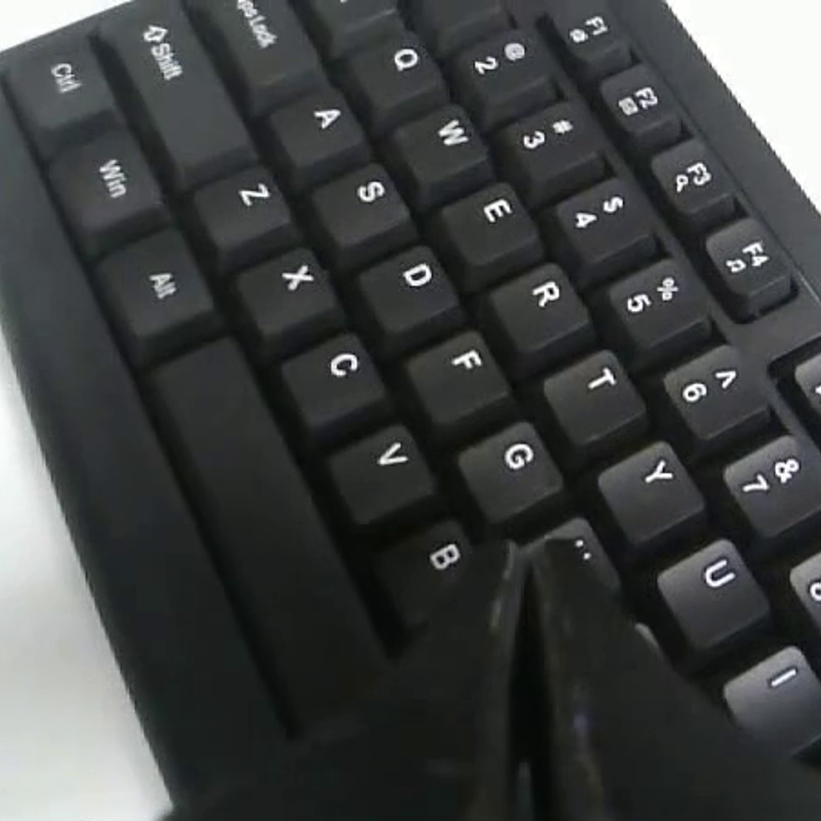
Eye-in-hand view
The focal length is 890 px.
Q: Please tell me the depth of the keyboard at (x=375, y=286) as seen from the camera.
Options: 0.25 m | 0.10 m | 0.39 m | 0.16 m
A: 0.16 m
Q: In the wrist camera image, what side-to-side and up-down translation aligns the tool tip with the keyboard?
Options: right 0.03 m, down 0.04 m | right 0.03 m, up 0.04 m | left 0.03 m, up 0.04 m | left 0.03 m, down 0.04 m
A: left 0.03 m, up 0.04 m
